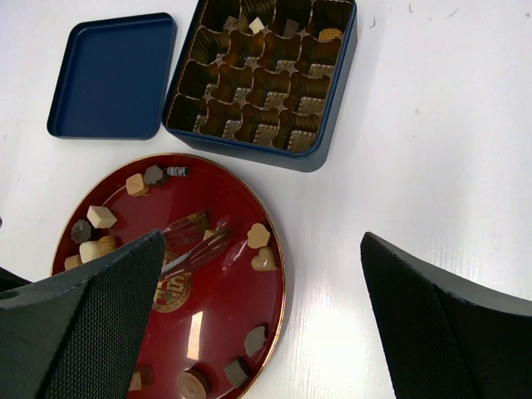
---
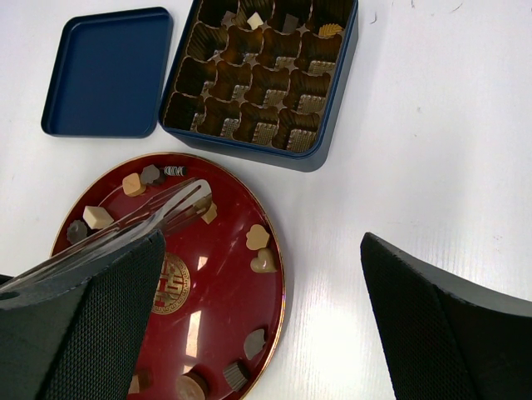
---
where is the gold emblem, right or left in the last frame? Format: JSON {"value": "left"}
